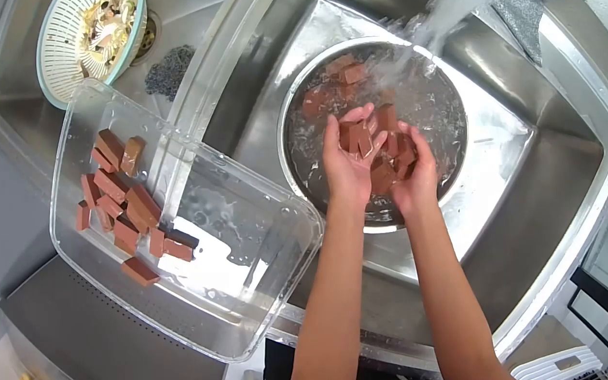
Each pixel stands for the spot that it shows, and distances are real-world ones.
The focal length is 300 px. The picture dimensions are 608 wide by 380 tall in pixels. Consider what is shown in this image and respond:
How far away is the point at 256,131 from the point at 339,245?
249 millimetres

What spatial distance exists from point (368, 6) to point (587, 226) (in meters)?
0.502

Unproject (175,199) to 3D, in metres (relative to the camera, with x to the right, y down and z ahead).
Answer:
(-0.149, 0.010, 0.317)

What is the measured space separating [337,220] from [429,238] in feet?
0.384

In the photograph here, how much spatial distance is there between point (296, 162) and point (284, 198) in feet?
0.513

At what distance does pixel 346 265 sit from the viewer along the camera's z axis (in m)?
0.327

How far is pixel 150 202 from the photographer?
0.307 meters

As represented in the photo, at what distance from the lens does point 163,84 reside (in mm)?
437

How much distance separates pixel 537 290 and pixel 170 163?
0.547 meters

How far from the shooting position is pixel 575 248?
309 mm

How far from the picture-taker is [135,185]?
11.90 inches

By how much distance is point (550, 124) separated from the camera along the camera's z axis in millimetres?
411

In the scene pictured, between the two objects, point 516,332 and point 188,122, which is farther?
point 516,332

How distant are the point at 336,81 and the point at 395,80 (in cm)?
7.9

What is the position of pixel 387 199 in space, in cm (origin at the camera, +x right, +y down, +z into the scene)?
(12.2, 1.3, 41.9)

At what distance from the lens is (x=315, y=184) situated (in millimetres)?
425

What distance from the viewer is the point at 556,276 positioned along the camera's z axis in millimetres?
326

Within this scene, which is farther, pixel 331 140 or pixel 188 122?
pixel 331 140

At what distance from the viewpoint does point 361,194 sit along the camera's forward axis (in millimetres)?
356

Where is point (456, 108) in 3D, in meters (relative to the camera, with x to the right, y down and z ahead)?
(0.212, -0.117, 0.367)
